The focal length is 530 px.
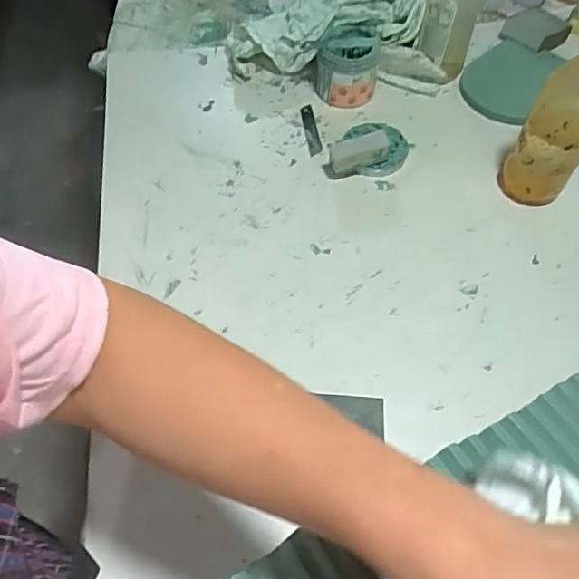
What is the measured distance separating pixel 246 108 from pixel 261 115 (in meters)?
0.03

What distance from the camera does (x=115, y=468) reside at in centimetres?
44.6

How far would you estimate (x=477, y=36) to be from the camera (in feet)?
2.73

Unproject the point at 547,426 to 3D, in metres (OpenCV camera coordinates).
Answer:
(0.173, 0.092, 0.360)

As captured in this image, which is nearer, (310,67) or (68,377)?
(68,377)

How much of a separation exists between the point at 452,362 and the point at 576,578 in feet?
1.10

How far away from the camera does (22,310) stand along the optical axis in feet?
0.75

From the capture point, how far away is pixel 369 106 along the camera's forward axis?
72.7 cm

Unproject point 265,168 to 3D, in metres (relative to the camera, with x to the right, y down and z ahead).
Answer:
(-0.030, -0.151, 0.669)

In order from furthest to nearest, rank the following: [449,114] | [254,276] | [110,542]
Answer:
[449,114], [254,276], [110,542]

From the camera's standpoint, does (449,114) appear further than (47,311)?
Yes

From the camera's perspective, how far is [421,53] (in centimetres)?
71.3

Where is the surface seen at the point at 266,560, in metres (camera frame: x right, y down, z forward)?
(-0.014, 0.161, 0.317)

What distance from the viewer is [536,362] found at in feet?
1.71

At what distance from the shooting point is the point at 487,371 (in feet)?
1.70

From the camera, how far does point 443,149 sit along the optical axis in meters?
0.69

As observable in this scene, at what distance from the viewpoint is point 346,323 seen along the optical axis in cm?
54.8

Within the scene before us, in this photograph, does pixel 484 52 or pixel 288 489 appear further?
pixel 484 52

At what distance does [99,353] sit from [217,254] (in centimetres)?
33.4

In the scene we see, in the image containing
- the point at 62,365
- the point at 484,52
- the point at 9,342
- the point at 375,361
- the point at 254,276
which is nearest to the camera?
the point at 9,342

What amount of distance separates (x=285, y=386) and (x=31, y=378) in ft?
0.39

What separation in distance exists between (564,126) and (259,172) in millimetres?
337

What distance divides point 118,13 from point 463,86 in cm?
58.6
